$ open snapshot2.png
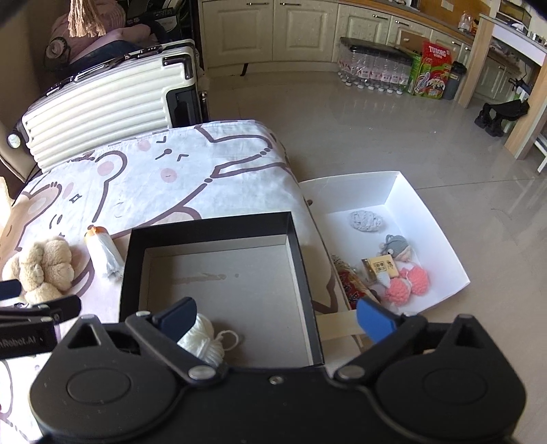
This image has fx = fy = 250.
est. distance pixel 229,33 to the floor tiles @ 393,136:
37 inches
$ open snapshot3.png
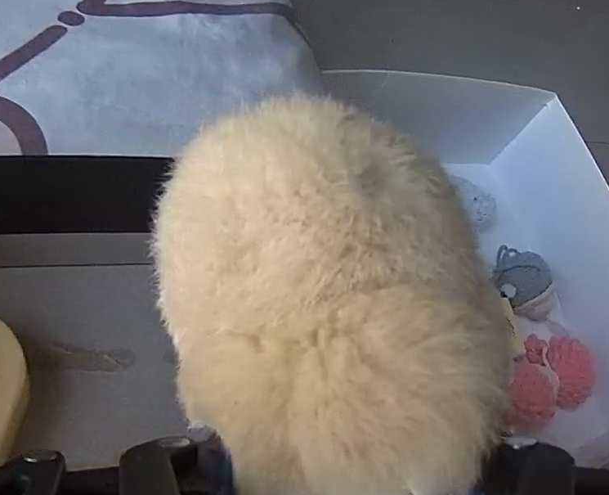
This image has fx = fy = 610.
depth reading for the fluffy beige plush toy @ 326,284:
4 inches
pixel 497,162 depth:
24 inches
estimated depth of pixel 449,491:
4 inches
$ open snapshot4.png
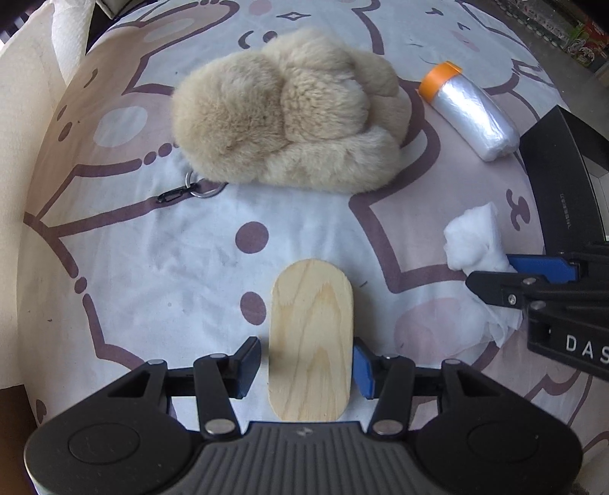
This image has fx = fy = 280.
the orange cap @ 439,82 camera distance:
6 inches
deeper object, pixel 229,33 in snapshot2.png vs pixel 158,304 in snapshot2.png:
Pixel 229,33 in snapshot2.png
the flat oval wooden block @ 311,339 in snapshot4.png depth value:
6 inches
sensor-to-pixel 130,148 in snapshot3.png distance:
10 inches
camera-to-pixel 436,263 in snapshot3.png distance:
5 inches
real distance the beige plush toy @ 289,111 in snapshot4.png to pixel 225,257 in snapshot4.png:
4 inches
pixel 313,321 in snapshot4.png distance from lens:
6 inches
